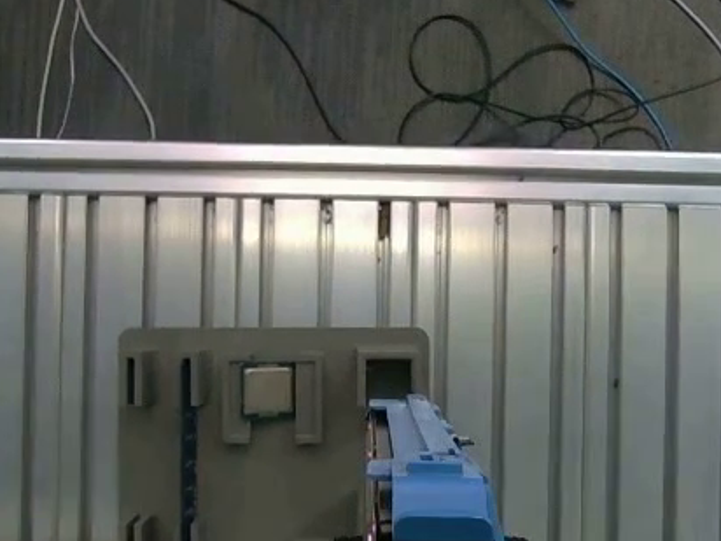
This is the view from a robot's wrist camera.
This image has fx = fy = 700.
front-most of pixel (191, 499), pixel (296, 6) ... pixel (191, 499)
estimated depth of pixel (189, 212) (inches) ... 18.9
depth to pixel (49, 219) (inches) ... 18.9
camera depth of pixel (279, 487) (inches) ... 18.0
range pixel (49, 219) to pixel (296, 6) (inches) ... 39.7
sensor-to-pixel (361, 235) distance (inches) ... 18.8
